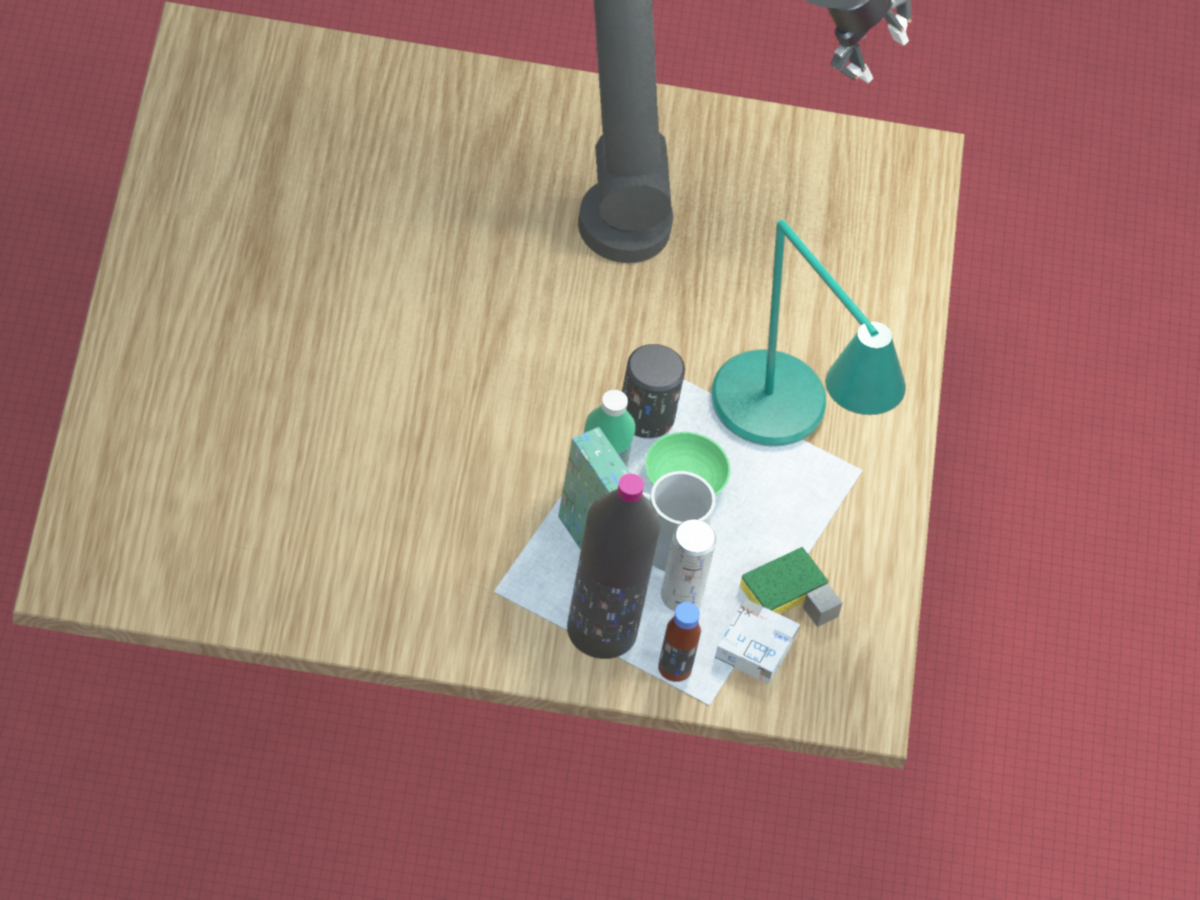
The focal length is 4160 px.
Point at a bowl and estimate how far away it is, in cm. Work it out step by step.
Location: (689, 459)
Opposite edges: (647, 454), (730, 468)
Apparent size = sqrt((730 - 647)^2 + (468 - 454)^2) = 84 px
Real size: about 10.6 cm
Distance = focal length * real size / apparent size = 4160 * 10.6 / 84 = 525.0 cm
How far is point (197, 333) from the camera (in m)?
5.299
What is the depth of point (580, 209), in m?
5.445
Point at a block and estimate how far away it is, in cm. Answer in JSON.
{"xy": [822, 605], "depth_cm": 512.1}
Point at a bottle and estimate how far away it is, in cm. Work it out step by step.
Location: (613, 571)
Opposite edges: (579, 558), (650, 573)
Apparent size = sqrt((650 - 579)^2 + (573 - 558)^2) = 73 px
Real size: about 8.6 cm
Distance = focal length * real size / apparent size = 4160 * 8.6 / 73 = 490.1 cm
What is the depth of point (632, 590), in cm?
496.3
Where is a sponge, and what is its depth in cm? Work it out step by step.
Location: (783, 581)
Opposite edges: (772, 560), (795, 606)
Apparent size = sqrt((795 - 772)^2 + (606 - 560)^2) = 51 px
Real size: about 6.6 cm
Distance = focal length * real size / apparent size = 4160 * 6.6 / 51 = 538.4 cm
